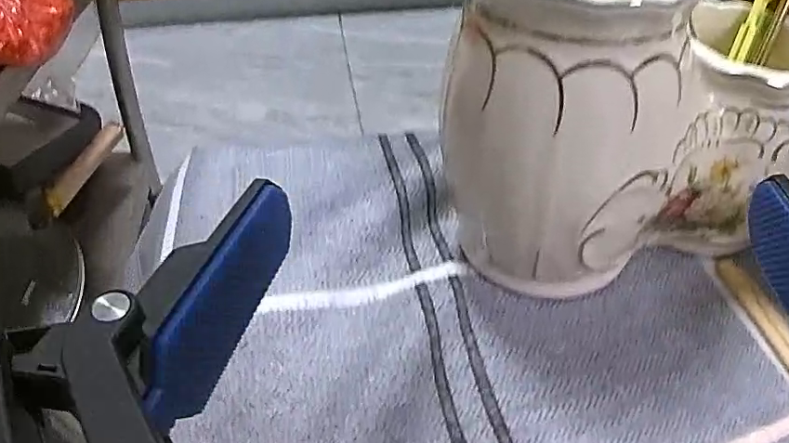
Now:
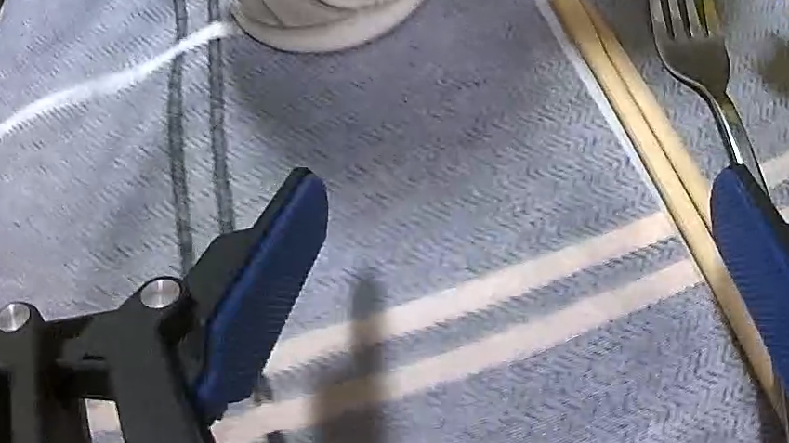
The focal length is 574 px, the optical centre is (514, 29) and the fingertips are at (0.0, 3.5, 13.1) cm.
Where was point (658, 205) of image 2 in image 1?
out of view
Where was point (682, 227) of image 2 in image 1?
out of view
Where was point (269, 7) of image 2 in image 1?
[537, 265]
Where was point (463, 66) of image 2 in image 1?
[664, 315]
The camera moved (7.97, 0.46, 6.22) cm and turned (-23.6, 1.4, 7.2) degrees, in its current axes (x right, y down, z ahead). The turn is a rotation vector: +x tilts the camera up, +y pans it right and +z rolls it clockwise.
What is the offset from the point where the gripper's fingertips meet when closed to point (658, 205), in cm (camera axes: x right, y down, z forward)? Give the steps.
Match in image 1: out of view, so can't triangulate
Depth by eye ~ 14.1 cm
Right of the camera ~ 3.8 cm
Down from the camera ~ 4.6 cm
From the fingertips = (right, down, depth) - fingertips = (3.8, 4.6, 14.1) - (0.0, 3.5, 13.1) = (3.8, 1.1, 1.0) cm
Is that point where the fingertips would close? maybe
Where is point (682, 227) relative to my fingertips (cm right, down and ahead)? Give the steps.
Match in image 1: out of view, so can't triangulate
Depth by eye ~ 13.7 cm
Right of the camera ~ 4.3 cm
Down from the camera ~ 5.1 cm
From the fingertips = (right, down, depth) - fingertips = (4.3, 5.1, 13.7) - (0.0, 3.5, 13.1) = (4.3, 1.6, 0.6) cm
Is that point where the fingertips would close? maybe
